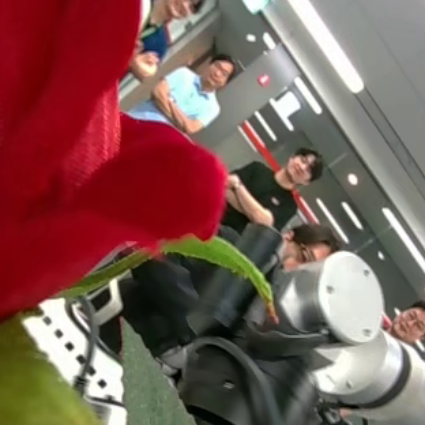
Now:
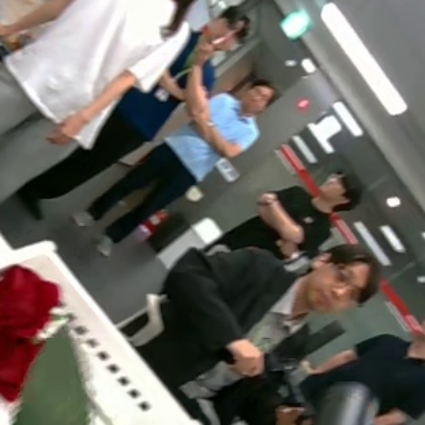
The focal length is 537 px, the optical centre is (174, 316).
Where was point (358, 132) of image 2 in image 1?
[319, 110]
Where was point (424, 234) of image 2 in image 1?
[383, 211]
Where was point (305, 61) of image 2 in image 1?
[266, 36]
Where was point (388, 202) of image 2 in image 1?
[349, 179]
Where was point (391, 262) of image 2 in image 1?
[352, 239]
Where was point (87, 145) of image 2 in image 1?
hidden
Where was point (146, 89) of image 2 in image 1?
hidden
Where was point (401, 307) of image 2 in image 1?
hidden
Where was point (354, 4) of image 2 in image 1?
out of view
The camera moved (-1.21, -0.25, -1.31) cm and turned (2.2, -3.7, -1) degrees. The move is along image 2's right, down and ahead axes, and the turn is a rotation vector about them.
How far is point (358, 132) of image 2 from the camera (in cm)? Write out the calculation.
In image 1: (319, 110)
Lens distortion: small
Without the rotation = (319, 110) rotated by (-2.2, 3.7, 1) degrees = (358, 132)
Disparity in x = 358 − 358 = 0 px, too small to triangulate
Depth by eye ≈ 512.1 cm
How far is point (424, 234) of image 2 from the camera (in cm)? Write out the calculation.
In image 1: (383, 211)
Lens distortion: small
Without the rotation = (383, 211) rotated by (-2.2, 3.7, 1) degrees = (424, 234)
Disparity in x = 424 − 424 = 0 px, too small to triangulate
Depth by eye ≈ 512.8 cm
